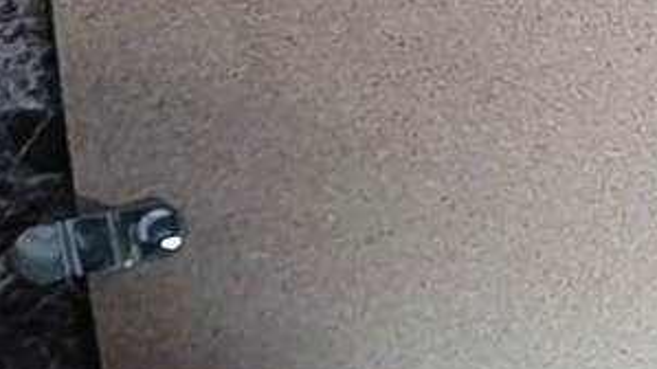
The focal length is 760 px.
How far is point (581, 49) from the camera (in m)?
0.133
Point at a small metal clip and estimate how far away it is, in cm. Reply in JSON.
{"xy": [113, 238], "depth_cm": 10.0}
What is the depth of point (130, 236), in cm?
10.0
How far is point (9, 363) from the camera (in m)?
0.095
